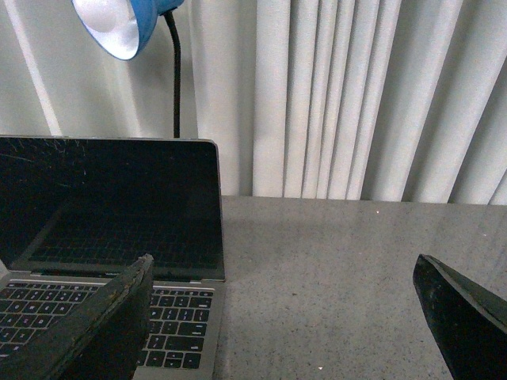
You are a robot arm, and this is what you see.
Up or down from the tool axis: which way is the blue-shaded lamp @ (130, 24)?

up

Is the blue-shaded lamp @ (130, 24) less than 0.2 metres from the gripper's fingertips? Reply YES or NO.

NO

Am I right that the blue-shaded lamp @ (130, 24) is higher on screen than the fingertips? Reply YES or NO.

YES

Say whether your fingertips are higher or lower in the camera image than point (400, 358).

higher

